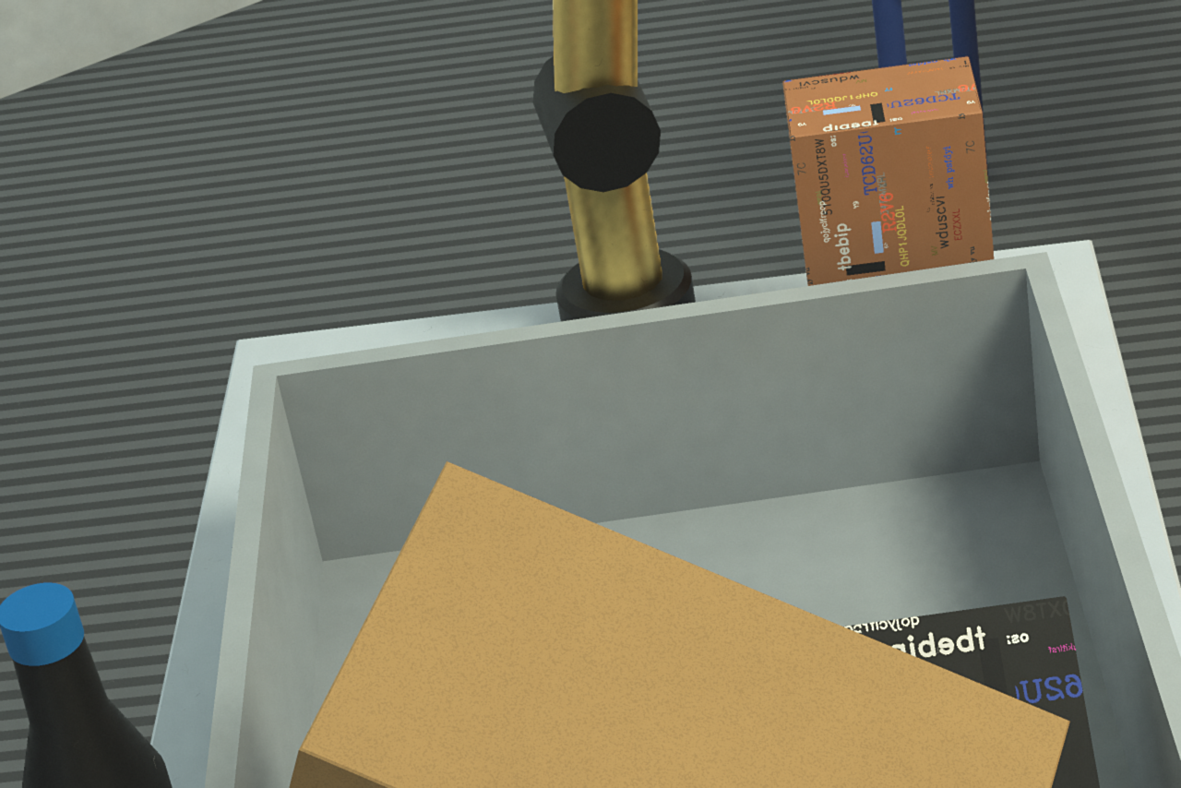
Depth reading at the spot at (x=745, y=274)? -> 10.4 ft
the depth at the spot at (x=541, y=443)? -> 4.8 ft
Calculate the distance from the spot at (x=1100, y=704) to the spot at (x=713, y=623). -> 1.0 ft
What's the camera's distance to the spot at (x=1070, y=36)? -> 11.6 ft
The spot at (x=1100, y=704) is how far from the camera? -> 4.3 ft
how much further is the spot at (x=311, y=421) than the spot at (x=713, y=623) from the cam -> 1.2 ft
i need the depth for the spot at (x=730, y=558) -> 4.7 ft
